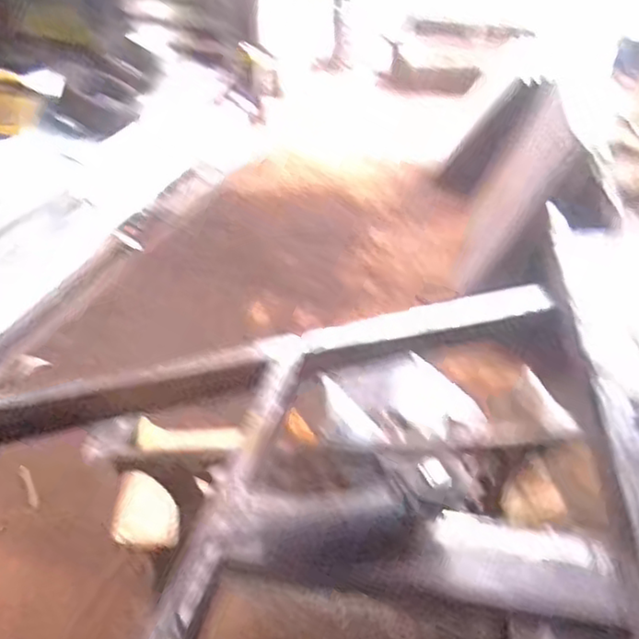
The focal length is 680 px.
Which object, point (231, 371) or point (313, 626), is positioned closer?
point (231, 371)

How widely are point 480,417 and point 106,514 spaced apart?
3.591 feet

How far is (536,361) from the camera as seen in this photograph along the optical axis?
6.783 feet

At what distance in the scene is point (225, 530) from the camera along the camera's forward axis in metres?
0.87

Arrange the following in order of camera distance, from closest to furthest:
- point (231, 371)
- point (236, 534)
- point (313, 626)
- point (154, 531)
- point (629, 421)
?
point (236, 534) < point (629, 421) < point (231, 371) < point (154, 531) < point (313, 626)

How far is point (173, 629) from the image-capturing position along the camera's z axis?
769 millimetres

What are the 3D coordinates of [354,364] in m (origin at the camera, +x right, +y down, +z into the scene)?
(0.089, 0.112, 1.695)

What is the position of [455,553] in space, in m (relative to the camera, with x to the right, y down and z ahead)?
(0.177, 0.306, 0.884)

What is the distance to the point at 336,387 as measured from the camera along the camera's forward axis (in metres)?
1.69

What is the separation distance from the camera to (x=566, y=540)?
0.87 m

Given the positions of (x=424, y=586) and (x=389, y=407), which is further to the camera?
(x=389, y=407)

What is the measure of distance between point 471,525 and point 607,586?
0.17 meters

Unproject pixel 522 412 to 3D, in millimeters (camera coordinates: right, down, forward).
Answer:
(497, 227, 1660)

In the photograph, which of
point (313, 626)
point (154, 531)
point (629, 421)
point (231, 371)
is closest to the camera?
point (629, 421)

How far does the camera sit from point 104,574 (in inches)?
74.87

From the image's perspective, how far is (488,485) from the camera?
4.828 feet

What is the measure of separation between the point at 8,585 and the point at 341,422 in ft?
3.32

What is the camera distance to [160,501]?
161.6 centimetres

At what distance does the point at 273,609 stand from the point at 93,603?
0.49m

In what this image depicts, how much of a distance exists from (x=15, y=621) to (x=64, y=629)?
129mm

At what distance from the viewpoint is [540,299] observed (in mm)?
1501

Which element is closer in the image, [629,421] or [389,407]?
[629,421]

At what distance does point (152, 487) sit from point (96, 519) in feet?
1.39
